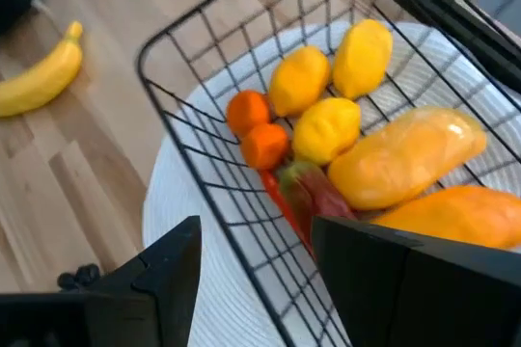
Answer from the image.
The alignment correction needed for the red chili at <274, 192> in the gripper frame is 0.030 m to the right and 0.060 m down.
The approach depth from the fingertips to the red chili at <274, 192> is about 0.166 m.
